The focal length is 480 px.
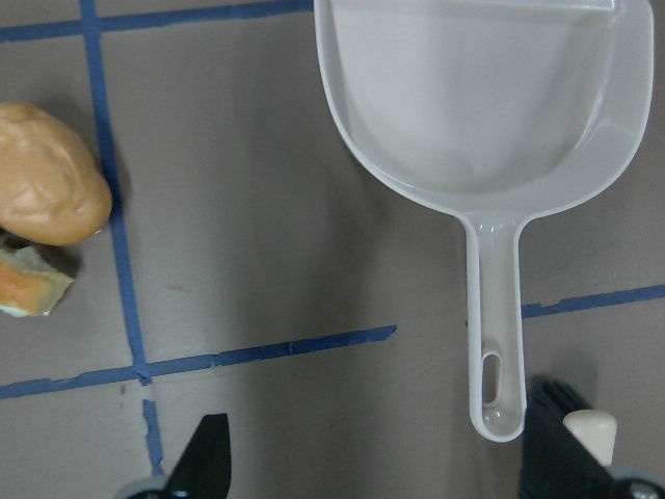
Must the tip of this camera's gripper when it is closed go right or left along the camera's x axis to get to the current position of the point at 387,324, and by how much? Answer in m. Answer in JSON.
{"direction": "right", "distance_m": 0.026}

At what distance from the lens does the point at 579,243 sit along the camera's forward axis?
0.37 metres

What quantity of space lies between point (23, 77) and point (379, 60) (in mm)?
243

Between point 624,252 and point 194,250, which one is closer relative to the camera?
point 194,250

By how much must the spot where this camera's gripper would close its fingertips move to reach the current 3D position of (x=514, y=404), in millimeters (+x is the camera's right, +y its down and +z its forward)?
(92, 32, 119)

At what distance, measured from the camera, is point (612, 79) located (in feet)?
1.12

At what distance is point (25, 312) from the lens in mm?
303

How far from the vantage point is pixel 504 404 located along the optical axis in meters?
0.28

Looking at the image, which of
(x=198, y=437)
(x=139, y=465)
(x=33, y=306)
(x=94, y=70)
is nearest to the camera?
(x=198, y=437)

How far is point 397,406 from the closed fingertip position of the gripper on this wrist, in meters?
0.22

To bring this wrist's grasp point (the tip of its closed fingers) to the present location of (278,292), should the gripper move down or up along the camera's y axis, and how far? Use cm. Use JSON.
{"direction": "up", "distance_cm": 2.7}

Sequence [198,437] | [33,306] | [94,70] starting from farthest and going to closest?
1. [94,70]
2. [33,306]
3. [198,437]

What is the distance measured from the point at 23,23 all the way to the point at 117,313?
0.21m

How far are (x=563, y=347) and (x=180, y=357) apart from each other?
289 millimetres

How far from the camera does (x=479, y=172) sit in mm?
355

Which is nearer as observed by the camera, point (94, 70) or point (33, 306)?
point (33, 306)

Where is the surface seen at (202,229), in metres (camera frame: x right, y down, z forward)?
(-0.095, -0.016, 0.343)

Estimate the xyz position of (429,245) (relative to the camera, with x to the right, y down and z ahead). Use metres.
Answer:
(0.070, -0.004, 0.357)

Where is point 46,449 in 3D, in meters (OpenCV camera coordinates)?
(-0.208, 0.143, 0.345)

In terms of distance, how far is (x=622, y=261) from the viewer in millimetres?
371

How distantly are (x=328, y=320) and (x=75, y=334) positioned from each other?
18.0 cm

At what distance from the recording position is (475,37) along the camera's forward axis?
1.133 feet

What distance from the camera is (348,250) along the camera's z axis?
0.35 meters

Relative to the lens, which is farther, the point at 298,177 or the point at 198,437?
the point at 298,177

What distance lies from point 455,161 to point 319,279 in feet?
0.43

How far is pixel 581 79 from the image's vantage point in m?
0.36
